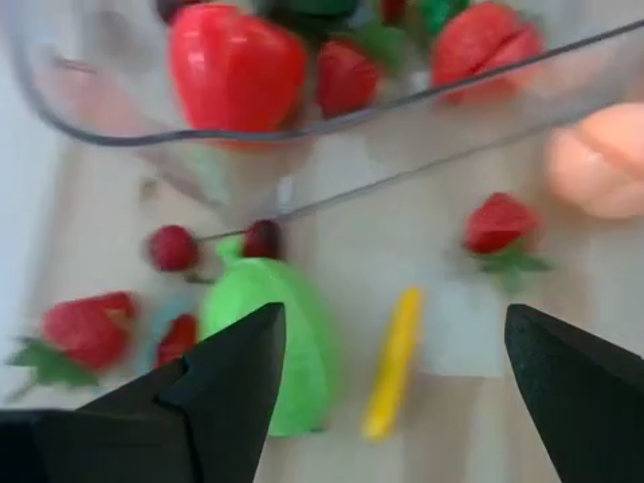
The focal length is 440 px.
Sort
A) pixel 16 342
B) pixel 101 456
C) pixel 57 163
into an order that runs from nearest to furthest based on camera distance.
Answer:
pixel 101 456, pixel 16 342, pixel 57 163

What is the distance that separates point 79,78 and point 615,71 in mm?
283

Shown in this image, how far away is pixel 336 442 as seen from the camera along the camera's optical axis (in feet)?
0.604

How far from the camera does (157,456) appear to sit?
0.052 m

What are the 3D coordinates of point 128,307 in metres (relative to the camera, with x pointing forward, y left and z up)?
(0.196, 0.084, -0.029)

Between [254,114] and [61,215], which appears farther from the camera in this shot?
[61,215]

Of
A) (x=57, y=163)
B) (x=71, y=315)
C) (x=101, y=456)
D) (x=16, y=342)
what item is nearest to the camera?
(x=101, y=456)

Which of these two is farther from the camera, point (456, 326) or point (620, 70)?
point (620, 70)

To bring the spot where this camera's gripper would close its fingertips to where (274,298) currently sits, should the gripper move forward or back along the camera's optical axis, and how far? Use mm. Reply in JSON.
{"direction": "forward", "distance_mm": 54}

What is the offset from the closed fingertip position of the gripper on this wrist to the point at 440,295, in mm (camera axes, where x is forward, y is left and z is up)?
(87, -35, -5)

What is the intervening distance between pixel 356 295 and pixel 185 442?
14.4 centimetres

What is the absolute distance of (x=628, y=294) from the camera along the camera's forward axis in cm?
18.9

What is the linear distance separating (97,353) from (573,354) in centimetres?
17.4

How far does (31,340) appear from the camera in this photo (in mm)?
187

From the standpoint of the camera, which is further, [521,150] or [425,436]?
[521,150]

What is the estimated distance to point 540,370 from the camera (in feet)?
0.282

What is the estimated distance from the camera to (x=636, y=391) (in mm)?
60

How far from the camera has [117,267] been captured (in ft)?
0.694

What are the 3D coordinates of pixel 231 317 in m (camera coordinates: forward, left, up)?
(0.163, 0.033, -0.028)

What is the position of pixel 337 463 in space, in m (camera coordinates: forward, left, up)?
(0.182, -0.007, -0.094)

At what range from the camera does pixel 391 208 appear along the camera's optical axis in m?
0.208

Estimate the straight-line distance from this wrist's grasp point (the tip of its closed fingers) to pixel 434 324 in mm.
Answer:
92

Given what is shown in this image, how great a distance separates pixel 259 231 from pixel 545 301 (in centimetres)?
13.3

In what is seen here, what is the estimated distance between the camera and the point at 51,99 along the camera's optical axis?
0.780 feet

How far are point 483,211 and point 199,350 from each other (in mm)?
145

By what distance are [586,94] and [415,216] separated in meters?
0.114

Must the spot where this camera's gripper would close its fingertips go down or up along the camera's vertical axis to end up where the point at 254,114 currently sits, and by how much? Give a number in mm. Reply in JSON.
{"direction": "up", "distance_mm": 73}
